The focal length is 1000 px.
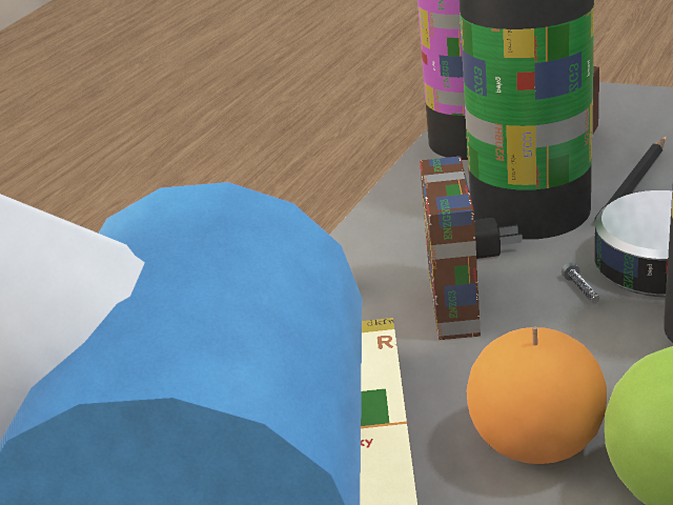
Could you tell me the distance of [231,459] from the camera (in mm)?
231

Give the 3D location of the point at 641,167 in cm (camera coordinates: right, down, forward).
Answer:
(23.2, -6.4, 76.1)

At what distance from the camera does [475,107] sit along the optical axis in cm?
68.3

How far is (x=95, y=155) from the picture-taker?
277.5 centimetres

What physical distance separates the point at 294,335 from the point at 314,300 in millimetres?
23

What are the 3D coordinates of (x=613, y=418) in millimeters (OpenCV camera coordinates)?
(129, 77, 468)

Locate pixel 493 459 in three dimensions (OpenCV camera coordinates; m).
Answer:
(0.083, 0.109, 0.530)

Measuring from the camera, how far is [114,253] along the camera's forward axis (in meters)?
0.27

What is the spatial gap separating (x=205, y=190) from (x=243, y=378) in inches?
3.44

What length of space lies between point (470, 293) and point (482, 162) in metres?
0.13

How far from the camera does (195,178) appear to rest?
2577mm

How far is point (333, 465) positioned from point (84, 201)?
94.24 inches

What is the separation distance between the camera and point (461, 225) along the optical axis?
58.0 cm

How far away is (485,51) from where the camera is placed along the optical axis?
0.65 metres

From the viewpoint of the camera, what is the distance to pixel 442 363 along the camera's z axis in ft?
1.98

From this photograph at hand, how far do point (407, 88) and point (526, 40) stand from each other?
2308mm

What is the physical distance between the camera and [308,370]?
255 mm
